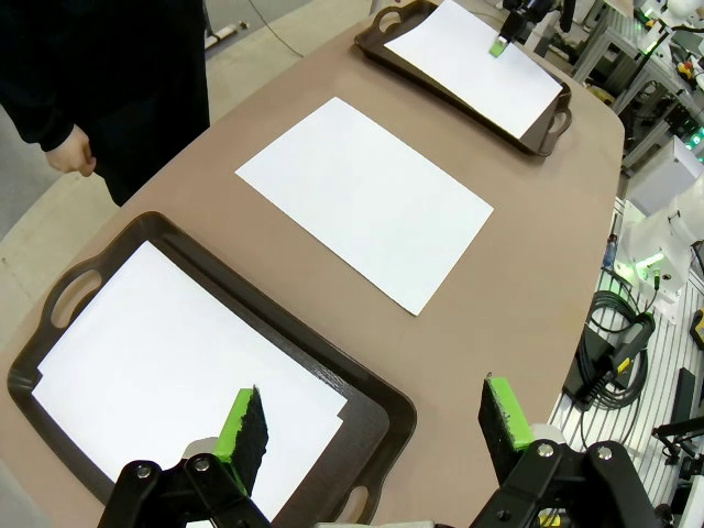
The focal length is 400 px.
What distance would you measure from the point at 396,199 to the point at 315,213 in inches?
4.44

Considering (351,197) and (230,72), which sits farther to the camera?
(230,72)

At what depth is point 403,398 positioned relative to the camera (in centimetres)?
41.7

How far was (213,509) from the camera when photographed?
0.257ft

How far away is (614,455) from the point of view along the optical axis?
0.082 meters

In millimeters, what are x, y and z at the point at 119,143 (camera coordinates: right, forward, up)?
(-416, 580, 244)

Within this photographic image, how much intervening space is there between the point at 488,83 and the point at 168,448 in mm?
768

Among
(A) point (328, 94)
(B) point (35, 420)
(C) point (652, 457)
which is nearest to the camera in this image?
(B) point (35, 420)

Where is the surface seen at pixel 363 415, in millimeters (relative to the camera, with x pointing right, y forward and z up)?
(7, 409, -142)

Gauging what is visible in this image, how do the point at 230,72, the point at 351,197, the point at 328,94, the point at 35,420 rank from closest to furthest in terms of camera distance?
1. the point at 35,420
2. the point at 351,197
3. the point at 328,94
4. the point at 230,72

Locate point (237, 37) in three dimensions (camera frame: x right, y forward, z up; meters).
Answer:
(-0.636, 1.767, 1.300)

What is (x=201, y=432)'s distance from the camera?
37.0cm

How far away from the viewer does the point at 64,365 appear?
14.12 inches

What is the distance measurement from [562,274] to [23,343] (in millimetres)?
732

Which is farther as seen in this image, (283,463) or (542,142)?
(542,142)

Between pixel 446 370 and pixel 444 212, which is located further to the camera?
pixel 444 212

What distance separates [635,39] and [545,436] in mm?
2385

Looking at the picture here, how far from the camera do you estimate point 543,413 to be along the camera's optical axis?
0.453 m

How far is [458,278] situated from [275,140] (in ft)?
1.023

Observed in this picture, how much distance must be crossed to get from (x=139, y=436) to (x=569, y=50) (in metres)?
3.208

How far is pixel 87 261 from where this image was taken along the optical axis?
0.395 meters

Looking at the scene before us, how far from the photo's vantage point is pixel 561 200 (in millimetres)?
592

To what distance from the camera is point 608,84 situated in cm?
203.8
